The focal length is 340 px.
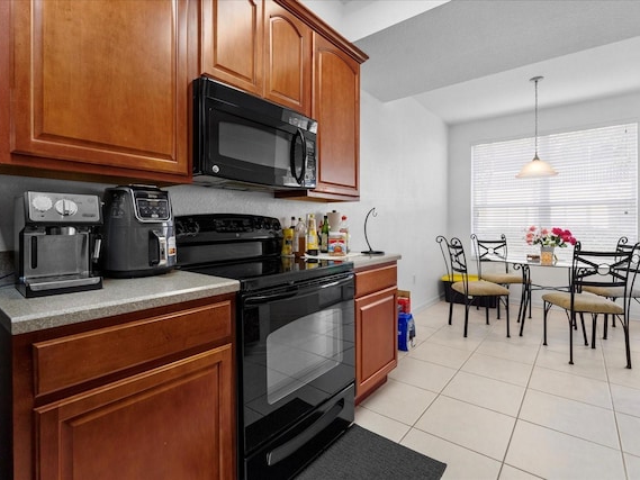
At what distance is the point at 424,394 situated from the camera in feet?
7.56

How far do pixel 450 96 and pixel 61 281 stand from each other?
447 cm

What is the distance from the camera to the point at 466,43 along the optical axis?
2448 millimetres

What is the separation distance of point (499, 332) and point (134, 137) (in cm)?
371

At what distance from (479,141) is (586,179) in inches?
57.9

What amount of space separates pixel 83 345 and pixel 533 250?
17.0ft

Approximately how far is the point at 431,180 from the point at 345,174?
290 centimetres

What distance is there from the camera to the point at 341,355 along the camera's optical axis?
73.6 inches

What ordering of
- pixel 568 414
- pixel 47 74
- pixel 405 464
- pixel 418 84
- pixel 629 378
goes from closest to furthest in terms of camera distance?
pixel 47 74
pixel 405 464
pixel 568 414
pixel 629 378
pixel 418 84

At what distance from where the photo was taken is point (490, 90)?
4114mm

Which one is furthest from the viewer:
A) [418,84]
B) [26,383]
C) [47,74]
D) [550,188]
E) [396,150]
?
[550,188]

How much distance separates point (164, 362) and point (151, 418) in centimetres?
17

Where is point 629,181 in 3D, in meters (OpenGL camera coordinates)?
(3.80, 0.72, -4.26)

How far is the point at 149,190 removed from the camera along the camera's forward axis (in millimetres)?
1377

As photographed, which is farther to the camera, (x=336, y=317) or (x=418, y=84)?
(x=418, y=84)

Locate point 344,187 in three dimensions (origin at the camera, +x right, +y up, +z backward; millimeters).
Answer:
(175, 374, -2434)

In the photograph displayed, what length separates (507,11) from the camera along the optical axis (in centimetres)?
209

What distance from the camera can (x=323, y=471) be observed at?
62.8 inches

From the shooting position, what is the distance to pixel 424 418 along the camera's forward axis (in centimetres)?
202

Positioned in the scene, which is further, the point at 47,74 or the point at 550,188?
the point at 550,188

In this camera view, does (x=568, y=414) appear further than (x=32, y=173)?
Yes

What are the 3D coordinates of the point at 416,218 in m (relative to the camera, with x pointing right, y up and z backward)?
(1.25, 0.28, -4.47)

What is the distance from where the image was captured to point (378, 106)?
141 inches
